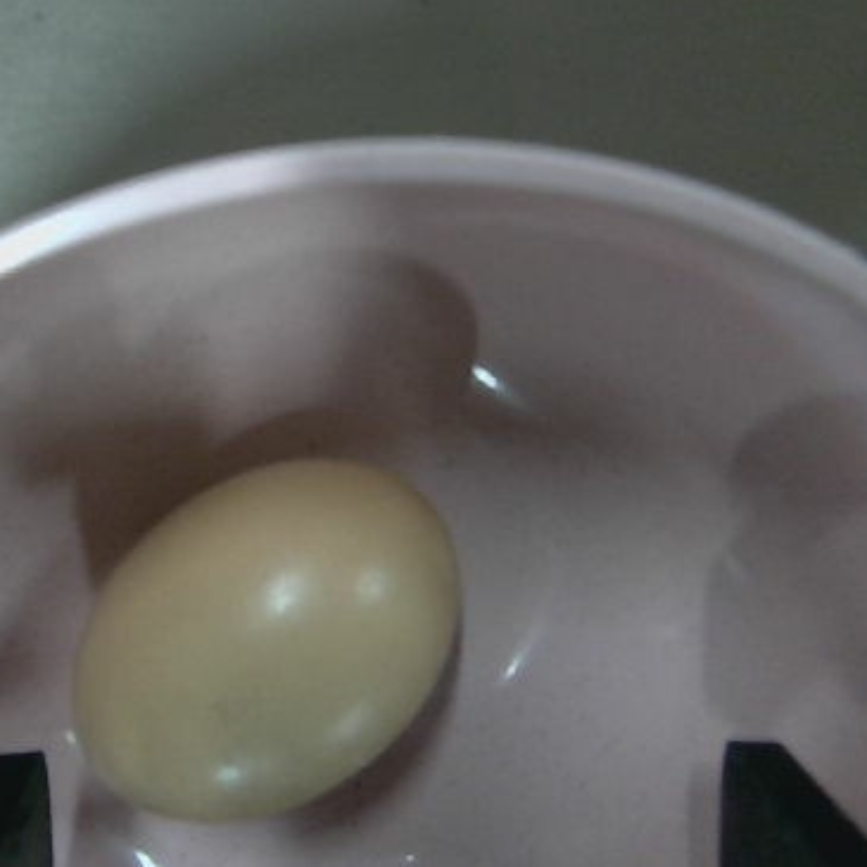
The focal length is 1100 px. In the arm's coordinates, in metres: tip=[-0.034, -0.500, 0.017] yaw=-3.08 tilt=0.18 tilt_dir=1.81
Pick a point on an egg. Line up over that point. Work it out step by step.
Egg: at (267, 640)
Where the gripper would land: (361, 682)
Offset right in the image ≈ -0.015 m
Offset up in the image ≈ 0.032 m
Image right, in the arm's axes = (cos(yaw), sin(yaw)) = (cos(-3.08), sin(-3.08)) = (-0.998, -0.062)
Image up, in the arm's axes = (-sin(yaw), cos(yaw)) = (0.062, -0.998)
Move = offset right · image right + offset up · image up = -0.015 · (-0.998, -0.062) + 0.032 · (0.062, -0.998) = (0.017, -0.031) m
New position = tip + move = (-0.034, -0.500) + (0.017, -0.031) = (-0.017, -0.531) m
Distance to move = √(0.017² + (-0.031)²) = 0.035 m
Lined up before the move (within 0.02 m)? 0.035 ≥ 0.02, so no
